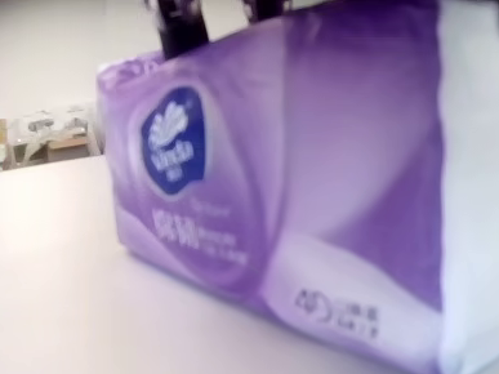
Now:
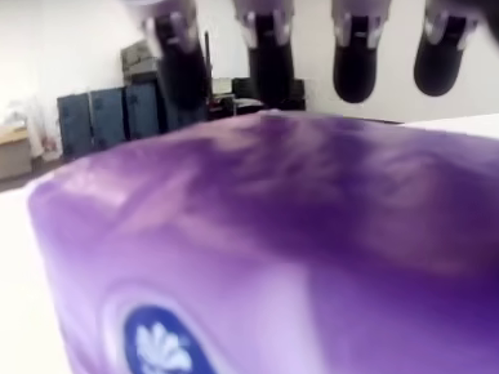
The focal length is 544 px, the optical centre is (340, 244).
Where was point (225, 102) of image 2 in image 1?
hidden
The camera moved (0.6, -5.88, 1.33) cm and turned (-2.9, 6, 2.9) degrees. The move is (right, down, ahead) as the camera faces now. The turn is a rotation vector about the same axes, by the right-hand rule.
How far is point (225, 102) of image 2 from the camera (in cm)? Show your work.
Same point in image 1: hidden, so can't triangulate
Depth: about 573.3 cm
